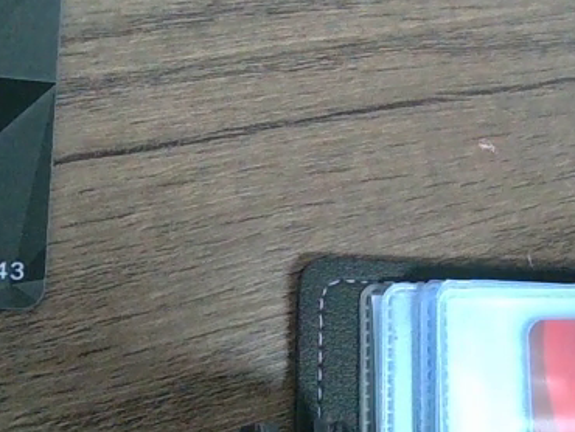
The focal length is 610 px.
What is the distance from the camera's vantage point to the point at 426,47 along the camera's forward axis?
118 mm

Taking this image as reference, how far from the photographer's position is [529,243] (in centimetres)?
11.7

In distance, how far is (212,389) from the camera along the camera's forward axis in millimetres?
97

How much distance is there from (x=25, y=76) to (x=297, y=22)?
0.155 ft

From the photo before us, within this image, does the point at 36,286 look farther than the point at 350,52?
No

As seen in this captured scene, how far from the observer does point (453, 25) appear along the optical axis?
0.120 metres

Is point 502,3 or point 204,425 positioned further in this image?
point 502,3

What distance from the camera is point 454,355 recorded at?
0.100 metres

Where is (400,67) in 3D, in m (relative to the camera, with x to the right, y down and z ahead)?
(0.021, -0.028, 0.115)

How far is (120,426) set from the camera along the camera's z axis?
0.302 ft

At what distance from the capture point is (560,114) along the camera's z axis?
124 mm

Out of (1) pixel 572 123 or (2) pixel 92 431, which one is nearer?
(2) pixel 92 431

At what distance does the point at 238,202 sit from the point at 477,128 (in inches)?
1.96

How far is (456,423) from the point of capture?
98 mm

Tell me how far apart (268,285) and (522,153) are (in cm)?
5.8

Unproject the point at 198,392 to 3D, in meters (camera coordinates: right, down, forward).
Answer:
(-0.014, 0.028, 0.096)

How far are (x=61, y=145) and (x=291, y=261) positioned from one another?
4.2cm

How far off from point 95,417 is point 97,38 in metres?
0.060

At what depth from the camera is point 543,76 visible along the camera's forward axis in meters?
0.124

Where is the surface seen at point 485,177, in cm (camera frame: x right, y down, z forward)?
(3.8, -0.7, 11.7)
